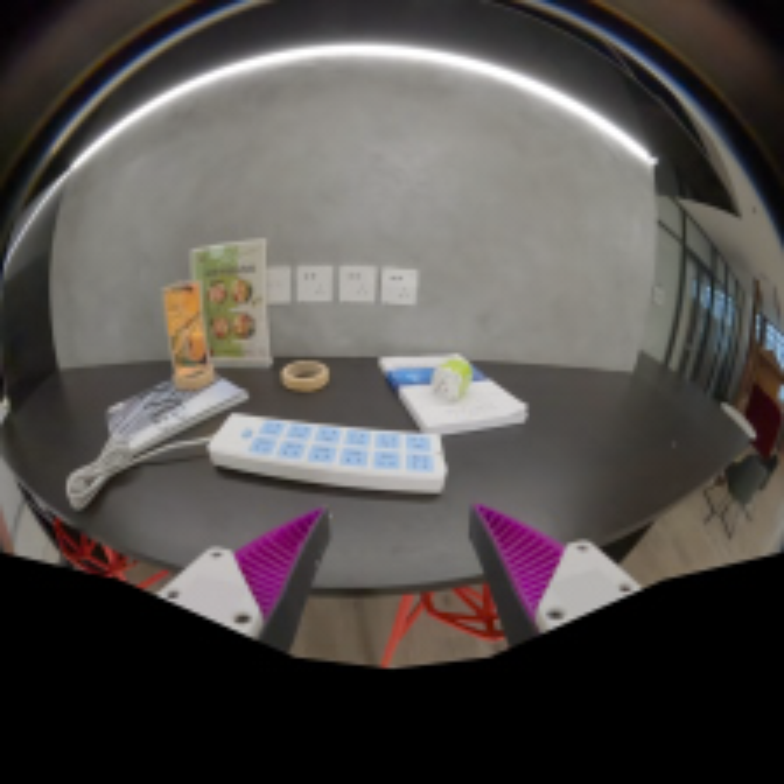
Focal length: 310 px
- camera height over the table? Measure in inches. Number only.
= 11.3
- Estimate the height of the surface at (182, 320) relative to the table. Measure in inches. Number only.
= 6.2
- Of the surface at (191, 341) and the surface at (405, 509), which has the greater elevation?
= surface at (191, 341)
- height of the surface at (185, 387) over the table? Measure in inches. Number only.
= 0.7
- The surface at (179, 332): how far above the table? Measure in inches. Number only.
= 5.3
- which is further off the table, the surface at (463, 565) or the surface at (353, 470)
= surface at (353, 470)
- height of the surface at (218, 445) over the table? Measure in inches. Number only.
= 1.5
